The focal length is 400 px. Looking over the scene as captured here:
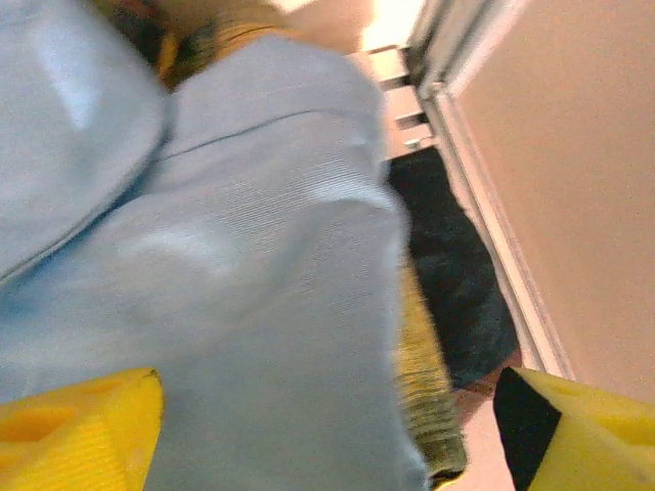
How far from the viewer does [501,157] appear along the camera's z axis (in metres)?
0.261

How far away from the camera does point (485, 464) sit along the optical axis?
21.7cm

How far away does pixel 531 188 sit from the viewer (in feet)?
0.804

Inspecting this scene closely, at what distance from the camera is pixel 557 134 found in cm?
21.4

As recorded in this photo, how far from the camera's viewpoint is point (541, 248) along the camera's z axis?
0.251m

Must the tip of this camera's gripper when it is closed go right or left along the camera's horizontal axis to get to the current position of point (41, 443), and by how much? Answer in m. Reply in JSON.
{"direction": "left", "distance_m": 0.045}

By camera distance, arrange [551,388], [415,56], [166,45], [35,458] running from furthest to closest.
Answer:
[415,56] > [166,45] > [551,388] > [35,458]

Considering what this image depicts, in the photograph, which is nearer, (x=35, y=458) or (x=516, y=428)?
(x=35, y=458)

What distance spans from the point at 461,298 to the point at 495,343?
0.085 feet

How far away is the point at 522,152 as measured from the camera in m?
0.244

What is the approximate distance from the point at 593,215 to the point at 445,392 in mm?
139

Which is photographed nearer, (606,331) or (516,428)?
(516,428)

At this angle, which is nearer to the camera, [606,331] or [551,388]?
[551,388]

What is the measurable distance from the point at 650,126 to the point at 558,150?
51mm

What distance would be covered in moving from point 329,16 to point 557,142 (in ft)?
0.478

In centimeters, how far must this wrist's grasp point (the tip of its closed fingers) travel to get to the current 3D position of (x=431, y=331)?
5.3

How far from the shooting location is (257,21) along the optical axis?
0.528ft

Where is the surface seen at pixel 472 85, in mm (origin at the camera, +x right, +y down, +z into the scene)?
(97, -106, 265)

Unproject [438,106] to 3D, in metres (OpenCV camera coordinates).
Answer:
(0.079, -0.098, 0.282)

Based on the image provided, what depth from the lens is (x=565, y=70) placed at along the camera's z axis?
0.197m

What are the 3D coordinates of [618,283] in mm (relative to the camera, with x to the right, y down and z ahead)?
(151, 20, 205)

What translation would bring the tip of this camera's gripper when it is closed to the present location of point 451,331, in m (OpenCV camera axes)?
(0.053, 0.003, 0.078)

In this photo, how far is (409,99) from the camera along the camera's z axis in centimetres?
27.6

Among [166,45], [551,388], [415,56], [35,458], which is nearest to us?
[35,458]

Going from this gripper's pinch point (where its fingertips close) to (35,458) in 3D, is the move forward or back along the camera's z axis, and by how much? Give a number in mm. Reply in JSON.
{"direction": "back", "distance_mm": 37}

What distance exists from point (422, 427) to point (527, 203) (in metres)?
0.173

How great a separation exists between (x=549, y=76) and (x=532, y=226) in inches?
3.56
